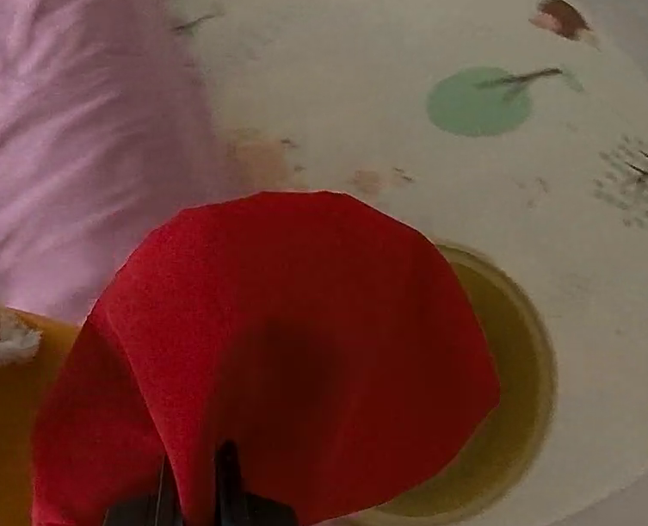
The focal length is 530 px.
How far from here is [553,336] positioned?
756 millimetres

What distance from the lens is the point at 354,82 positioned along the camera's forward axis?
3.060 feet

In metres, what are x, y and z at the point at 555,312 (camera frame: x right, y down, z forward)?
(0.365, 0.064, 0.767)

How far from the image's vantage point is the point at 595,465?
0.686 m

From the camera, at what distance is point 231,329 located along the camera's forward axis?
93 millimetres

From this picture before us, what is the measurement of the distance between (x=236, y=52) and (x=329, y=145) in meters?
0.290

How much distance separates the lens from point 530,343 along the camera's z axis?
0.508 meters

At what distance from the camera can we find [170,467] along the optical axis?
0.092 metres

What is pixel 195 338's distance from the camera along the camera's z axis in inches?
3.64

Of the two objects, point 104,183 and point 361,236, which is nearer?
point 361,236

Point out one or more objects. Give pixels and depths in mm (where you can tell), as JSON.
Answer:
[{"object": "yellow bin", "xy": [507, 367]}, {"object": "red cloth", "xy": [282, 333], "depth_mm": 104}]

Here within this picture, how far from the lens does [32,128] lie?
339 millimetres

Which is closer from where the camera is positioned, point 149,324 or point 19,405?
point 149,324

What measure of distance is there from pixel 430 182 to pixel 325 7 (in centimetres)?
44.7

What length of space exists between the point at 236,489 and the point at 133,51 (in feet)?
1.308

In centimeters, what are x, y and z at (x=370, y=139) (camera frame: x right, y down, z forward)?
(8.5, -21.1, 88.9)

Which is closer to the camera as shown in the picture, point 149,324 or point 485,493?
point 149,324

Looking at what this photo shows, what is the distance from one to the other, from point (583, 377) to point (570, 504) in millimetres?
188
